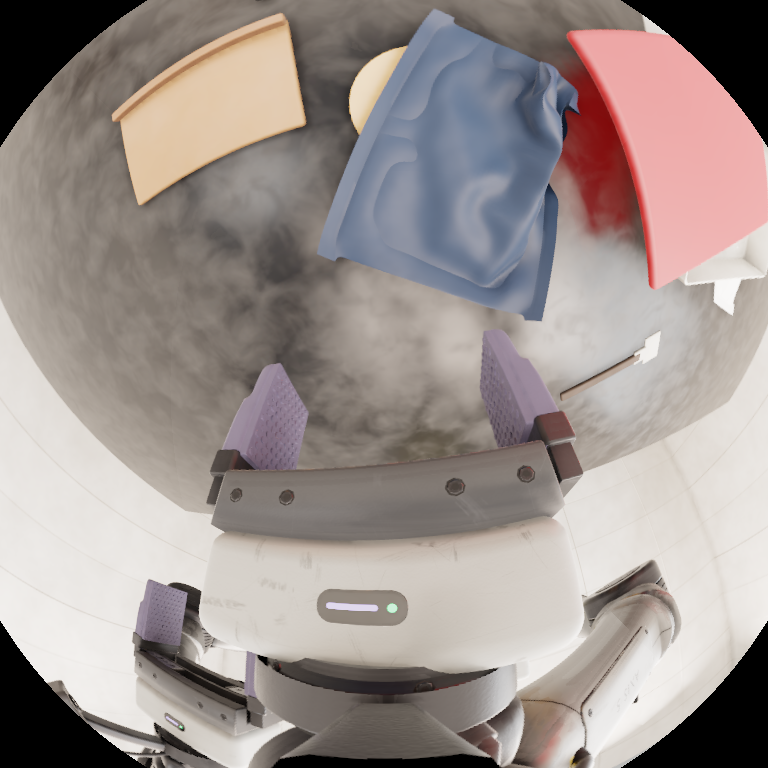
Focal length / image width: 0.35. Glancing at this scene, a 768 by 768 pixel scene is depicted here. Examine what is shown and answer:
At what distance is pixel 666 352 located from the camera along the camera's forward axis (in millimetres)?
257

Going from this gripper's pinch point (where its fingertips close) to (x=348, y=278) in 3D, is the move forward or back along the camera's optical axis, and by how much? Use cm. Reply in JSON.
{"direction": "forward", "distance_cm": 8.2}

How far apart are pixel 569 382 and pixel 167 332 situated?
0.492 meters

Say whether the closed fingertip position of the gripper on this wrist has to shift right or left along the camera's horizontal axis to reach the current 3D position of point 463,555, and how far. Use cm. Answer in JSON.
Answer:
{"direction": "right", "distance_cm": 1.6}

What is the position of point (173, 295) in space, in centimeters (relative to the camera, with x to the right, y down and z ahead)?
(-21.4, -9.0, 20.8)

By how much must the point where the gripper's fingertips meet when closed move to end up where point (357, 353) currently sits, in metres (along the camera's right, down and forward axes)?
(-0.026, -0.026, 0.134)

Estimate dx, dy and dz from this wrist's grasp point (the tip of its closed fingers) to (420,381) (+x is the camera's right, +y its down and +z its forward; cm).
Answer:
(3.9, 0.1, 16.0)

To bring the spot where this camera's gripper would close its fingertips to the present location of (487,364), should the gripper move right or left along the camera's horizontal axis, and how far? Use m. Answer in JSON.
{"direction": "right", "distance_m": 0.045}

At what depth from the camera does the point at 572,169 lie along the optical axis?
13.6cm

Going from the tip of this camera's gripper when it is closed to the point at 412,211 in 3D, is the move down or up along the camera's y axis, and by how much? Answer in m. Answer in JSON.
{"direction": "up", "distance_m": 0.122}

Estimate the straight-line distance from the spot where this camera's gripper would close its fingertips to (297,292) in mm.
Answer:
139

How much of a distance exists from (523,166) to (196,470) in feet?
2.168

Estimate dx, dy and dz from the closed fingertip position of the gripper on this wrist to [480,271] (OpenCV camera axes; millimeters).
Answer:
(77, -87, 65)

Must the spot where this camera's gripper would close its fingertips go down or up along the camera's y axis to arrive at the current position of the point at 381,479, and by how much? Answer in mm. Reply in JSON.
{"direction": "down", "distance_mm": 27}

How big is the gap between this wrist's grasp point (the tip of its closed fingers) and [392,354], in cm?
13.8

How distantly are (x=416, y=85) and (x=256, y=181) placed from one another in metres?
0.137

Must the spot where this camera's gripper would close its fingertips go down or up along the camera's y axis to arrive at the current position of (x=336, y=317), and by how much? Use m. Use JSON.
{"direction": "up", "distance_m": 0.056}

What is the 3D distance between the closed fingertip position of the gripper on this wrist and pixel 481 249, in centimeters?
13.2

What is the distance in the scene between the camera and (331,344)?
258 mm

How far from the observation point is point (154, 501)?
1057 millimetres
